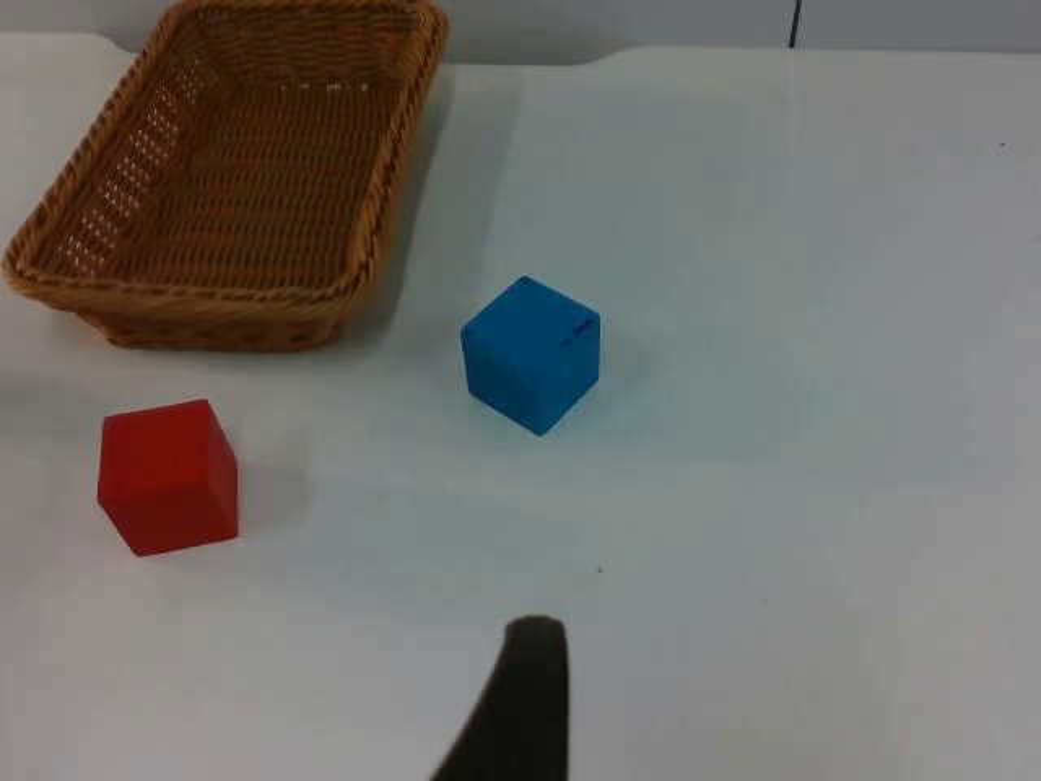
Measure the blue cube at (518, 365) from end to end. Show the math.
Real size ≈ 7.1 cm
Edges: (483, 401), (580, 304)
Apparent size = √((580 - 483)² + (401 - 304)²) = 137 px
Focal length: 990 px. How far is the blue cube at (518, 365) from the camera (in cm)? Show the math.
Distance from the camera = focal length × real size / apparent size = 990 × 7.1 / 137 = 51.3 cm
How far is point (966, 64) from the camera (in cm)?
68.3
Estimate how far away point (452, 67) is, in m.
0.72
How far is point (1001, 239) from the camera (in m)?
0.57
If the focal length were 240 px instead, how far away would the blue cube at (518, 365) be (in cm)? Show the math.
Distance from the camera = focal length × real size / apparent size = 240 × 7.1 / 137 = 12.4 cm
